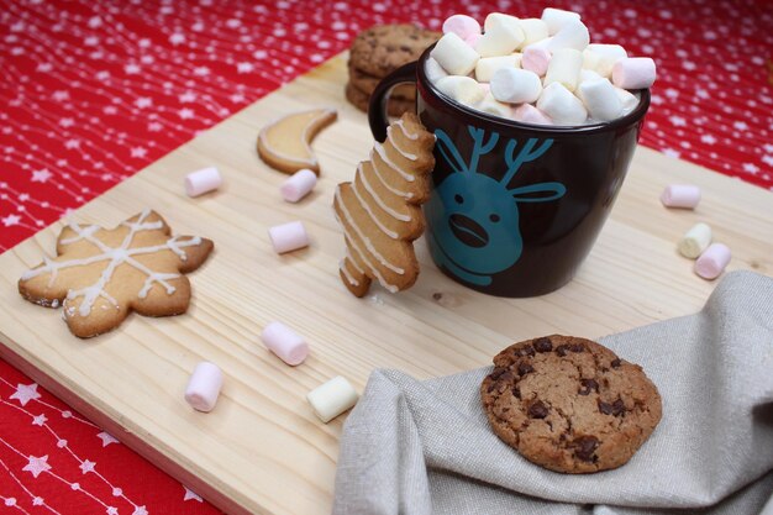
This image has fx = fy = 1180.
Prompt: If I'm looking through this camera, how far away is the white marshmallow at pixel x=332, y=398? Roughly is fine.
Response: 42 centimetres or so.

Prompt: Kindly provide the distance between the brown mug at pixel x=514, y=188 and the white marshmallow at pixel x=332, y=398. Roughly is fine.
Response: 10 centimetres

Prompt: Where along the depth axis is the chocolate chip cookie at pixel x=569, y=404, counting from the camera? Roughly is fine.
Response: Depth: 40 centimetres.

